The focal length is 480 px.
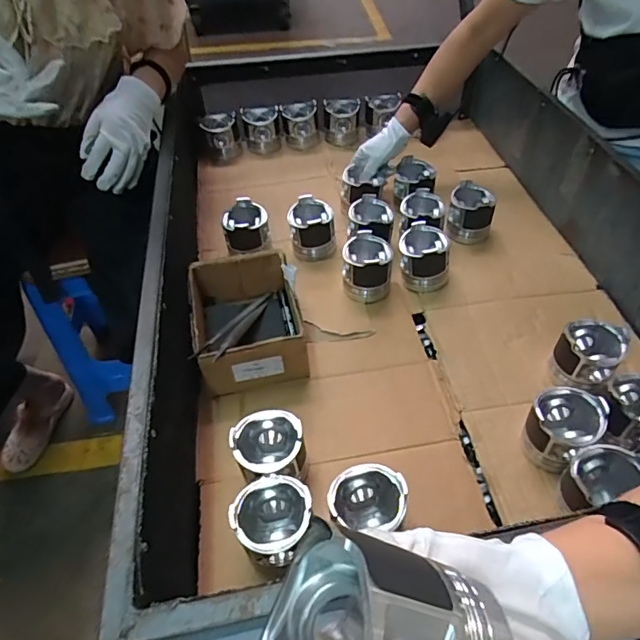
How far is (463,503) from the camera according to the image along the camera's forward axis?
1.972 ft

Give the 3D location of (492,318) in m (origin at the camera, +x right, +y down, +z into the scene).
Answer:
(0.294, -0.002, 0.809)

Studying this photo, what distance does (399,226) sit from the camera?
935 mm

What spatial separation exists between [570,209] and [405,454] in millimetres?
623

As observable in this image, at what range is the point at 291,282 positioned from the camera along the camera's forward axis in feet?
2.388

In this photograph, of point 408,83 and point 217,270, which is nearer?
point 217,270

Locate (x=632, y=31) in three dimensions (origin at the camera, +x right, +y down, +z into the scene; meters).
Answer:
(0.545, -0.502, 0.829)

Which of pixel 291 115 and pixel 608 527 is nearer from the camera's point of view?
pixel 608 527

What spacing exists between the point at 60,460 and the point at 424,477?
3.349ft

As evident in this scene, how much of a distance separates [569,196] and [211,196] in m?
0.748

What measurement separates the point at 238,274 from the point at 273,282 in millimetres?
64

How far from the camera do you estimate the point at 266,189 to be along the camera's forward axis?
43.98 inches

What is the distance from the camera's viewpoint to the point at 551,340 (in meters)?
0.777

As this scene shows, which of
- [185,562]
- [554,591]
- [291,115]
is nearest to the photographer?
[554,591]

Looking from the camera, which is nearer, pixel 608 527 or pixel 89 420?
pixel 608 527

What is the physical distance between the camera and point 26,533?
1124mm

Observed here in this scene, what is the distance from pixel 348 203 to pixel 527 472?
626mm

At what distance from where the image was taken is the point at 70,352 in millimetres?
1110

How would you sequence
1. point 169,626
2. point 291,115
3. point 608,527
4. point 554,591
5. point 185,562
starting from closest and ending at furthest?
point 554,591, point 608,527, point 169,626, point 185,562, point 291,115

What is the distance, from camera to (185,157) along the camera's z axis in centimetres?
112.1

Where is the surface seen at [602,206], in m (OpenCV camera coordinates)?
(0.495, -0.199, 0.825)

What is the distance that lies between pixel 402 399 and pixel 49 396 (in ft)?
3.180

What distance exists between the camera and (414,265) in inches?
32.80
